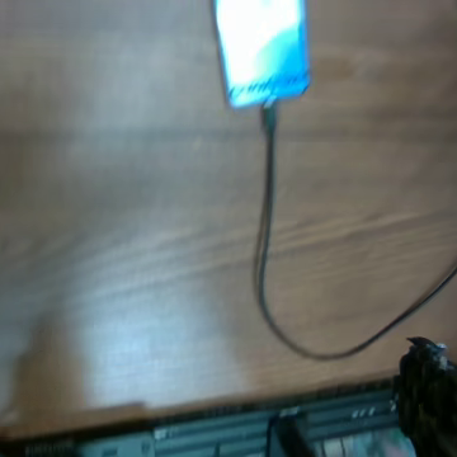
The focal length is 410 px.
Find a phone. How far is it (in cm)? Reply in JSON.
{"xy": [260, 24], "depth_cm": 34.7}
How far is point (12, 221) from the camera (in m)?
0.35
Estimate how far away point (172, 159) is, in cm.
37.0
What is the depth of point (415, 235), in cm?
45.0
